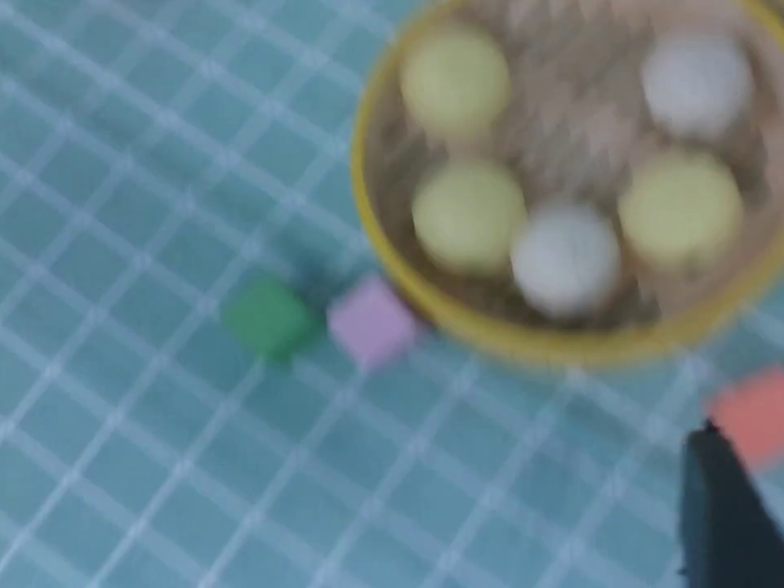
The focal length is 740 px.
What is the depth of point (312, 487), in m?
0.415
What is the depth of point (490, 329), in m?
0.347
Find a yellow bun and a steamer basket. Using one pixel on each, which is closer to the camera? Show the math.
Yellow bun: at (681, 213), depth ≈ 36.6 cm
Steamer basket: at (576, 131), depth ≈ 41.5 cm
Comparison: 36.6 < 41.5
Closer to the camera: yellow bun
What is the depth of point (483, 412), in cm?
40.4
